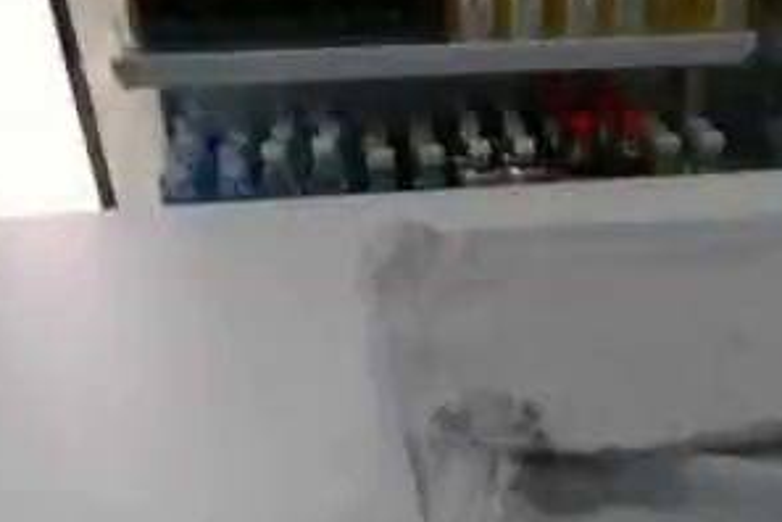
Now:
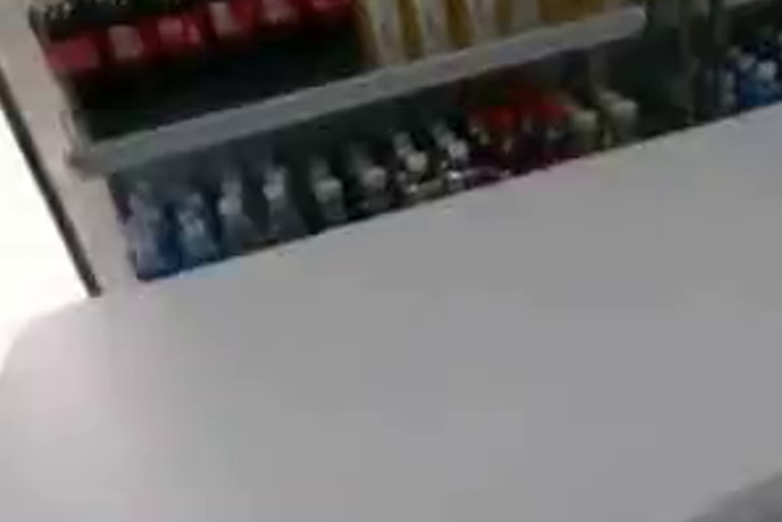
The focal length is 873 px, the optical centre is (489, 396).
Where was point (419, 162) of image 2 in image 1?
[482, 148]
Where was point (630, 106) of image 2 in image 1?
[718, 139]
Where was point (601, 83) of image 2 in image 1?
[693, 108]
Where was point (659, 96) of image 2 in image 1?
[752, 134]
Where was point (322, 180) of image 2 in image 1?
[376, 147]
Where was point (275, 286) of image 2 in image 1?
[231, 244]
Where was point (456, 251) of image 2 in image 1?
[451, 251]
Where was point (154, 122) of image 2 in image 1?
[210, 45]
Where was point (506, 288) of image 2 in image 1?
[492, 309]
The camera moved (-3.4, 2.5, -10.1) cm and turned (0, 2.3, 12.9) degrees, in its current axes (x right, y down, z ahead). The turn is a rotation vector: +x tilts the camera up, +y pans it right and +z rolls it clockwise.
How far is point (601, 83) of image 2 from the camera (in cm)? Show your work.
Match in image 1: (693, 108)
Lens distortion: small
With the camera's turn undone = (693, 108) rotated by (0, -2.3, -12.9) degrees = (588, 76)
Shift in x = 588 - 601 = -13 px
Pixels from centre = 588 - 489 = 99 px
Depth = (focal length * move right - pixels from centre * move ahead) / shift = (873 * (-3.4) - 99 * (-10.1)) / (-13) = (-2968.2 - (-999.9)) / (-13) = -1968.3 / (-13) = 151.4 cm
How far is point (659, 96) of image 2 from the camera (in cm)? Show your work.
Match in image 1: (752, 134)
Lens distortion: small
With the camera's turn undone = (752, 134) rotated by (0, -2.3, -12.9) degrees = (650, 89)
Shift in x = 650 - 659 = -9 px, too small to triangulate
Depth by eye: about 141.7 cm
